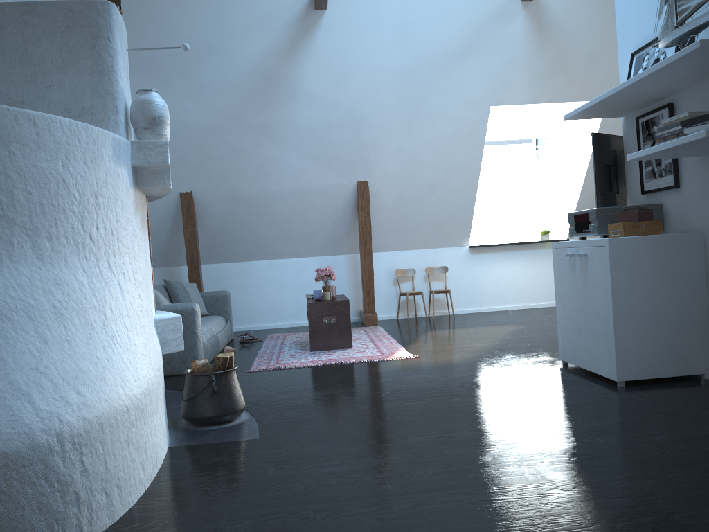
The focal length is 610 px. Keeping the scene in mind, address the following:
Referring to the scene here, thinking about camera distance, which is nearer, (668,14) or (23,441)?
(23,441)

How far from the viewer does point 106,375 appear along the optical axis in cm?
240

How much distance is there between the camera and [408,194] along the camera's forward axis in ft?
26.3

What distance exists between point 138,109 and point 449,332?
14.7 ft

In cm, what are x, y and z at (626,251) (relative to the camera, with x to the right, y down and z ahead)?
(167, -9, 377)

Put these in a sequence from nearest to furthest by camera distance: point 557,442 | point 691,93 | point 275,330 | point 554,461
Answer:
point 554,461 < point 557,442 < point 691,93 < point 275,330

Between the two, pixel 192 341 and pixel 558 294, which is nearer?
pixel 558 294

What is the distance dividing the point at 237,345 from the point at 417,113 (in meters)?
3.42

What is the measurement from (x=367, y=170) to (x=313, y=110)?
1.06m

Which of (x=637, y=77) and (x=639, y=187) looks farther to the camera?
(x=639, y=187)

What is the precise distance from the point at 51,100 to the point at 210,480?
2.02 m

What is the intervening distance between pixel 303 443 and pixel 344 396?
39.2 inches

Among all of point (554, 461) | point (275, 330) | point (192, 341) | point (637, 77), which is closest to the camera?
point (554, 461)

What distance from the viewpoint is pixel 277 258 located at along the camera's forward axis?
8.51 m

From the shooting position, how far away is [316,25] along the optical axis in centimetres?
647

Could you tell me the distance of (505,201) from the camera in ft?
81.8

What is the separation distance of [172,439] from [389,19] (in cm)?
494

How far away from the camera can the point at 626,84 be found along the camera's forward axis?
3.71 metres

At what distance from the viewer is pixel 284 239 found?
830 centimetres

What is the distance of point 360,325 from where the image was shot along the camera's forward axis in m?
8.09

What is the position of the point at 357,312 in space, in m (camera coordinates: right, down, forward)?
(0.04, 0.65, 8.62)

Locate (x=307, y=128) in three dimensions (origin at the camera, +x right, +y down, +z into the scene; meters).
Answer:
(-0.56, -1.62, 7.24)

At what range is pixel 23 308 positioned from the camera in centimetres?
225
